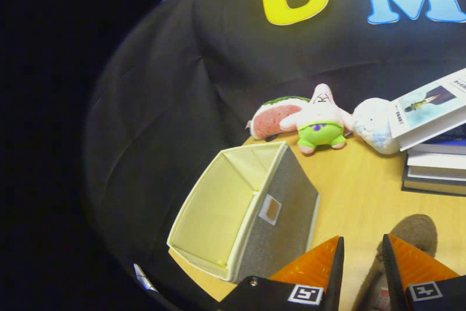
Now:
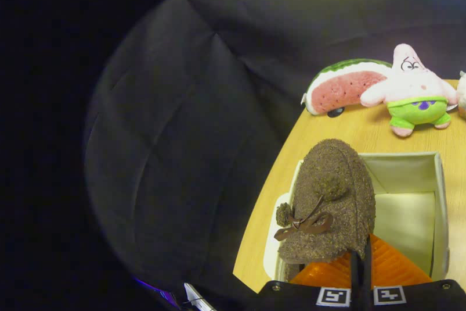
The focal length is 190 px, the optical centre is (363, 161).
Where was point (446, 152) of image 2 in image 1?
[335, 166]
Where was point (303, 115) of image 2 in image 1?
[249, 139]
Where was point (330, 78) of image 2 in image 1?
[266, 109]
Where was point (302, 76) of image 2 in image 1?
[253, 108]
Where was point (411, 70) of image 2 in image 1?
[319, 103]
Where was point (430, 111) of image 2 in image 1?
[322, 132]
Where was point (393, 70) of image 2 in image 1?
[308, 104]
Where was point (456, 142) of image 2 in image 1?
[345, 158]
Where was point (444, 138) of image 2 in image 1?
[337, 156]
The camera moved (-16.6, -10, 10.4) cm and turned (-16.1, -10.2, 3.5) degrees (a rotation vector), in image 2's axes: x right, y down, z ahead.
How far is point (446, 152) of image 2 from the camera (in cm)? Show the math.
In image 1: (335, 166)
Lens distortion: too large to triangulate
Depth by eye ≈ 37.1 cm
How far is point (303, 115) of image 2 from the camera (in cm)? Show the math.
In image 1: (249, 139)
Lens distortion: too large to triangulate
Depth by eye ≈ 62.5 cm
